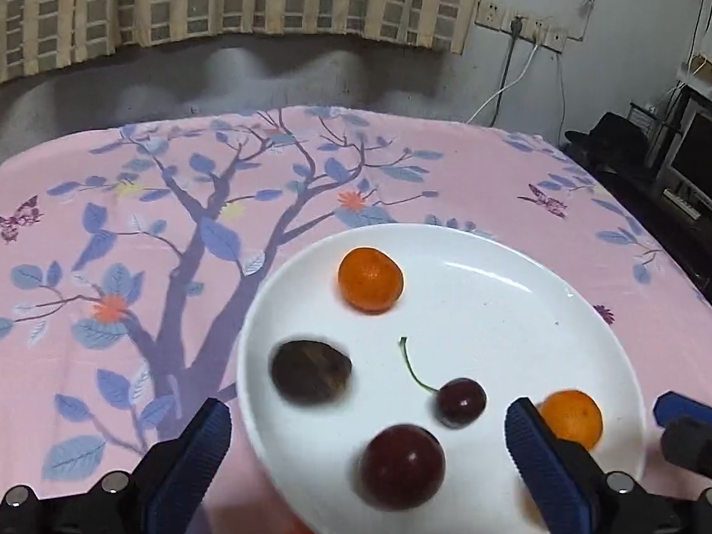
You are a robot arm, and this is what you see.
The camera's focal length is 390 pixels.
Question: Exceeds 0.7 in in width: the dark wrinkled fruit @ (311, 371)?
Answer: yes

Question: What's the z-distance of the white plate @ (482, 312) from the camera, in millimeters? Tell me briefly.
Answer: From the viewpoint of this photo, the white plate @ (482, 312) is 282 mm away.

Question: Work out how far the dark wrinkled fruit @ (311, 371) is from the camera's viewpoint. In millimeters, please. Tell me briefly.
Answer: From where the picture was taken, the dark wrinkled fruit @ (311, 371) is about 186 mm away.

